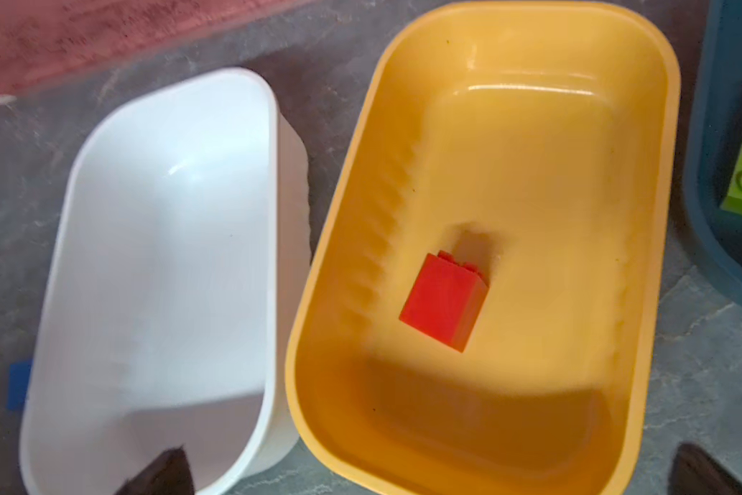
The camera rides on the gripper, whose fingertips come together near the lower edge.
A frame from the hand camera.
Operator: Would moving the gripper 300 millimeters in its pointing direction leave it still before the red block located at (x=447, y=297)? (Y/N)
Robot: N.
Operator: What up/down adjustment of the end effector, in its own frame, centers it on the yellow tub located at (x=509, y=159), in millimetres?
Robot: down 29
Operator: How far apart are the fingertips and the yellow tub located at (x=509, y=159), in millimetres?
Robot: 237
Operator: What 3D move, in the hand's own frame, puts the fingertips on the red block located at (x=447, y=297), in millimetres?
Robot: right 16 / down 72 / forward 149
